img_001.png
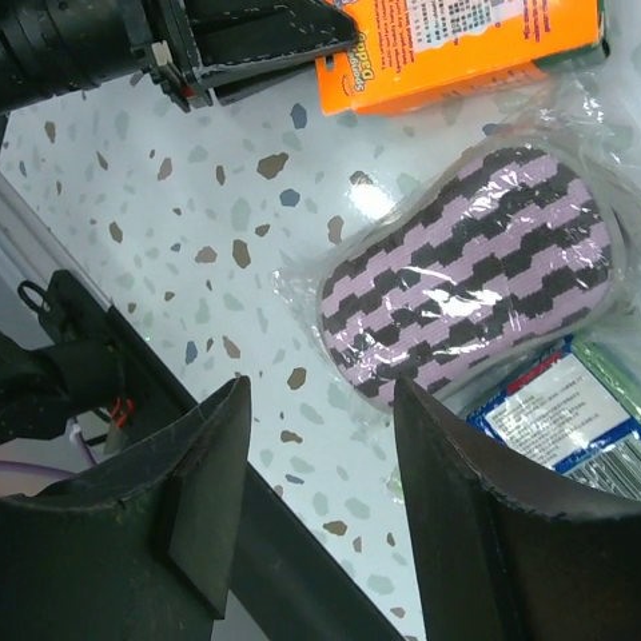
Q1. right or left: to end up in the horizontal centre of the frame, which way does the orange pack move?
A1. Left.

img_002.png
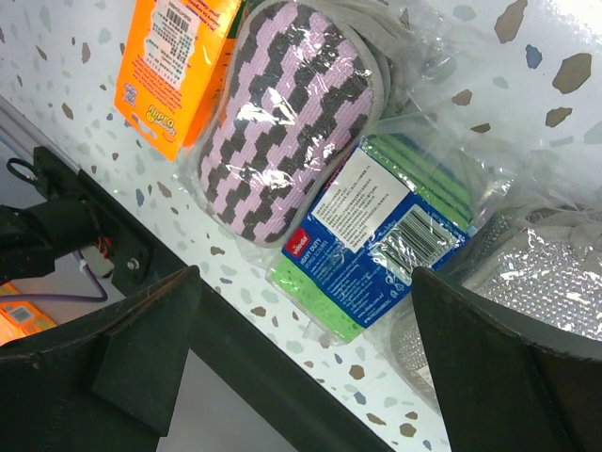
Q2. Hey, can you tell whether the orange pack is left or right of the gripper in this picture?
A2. Left.

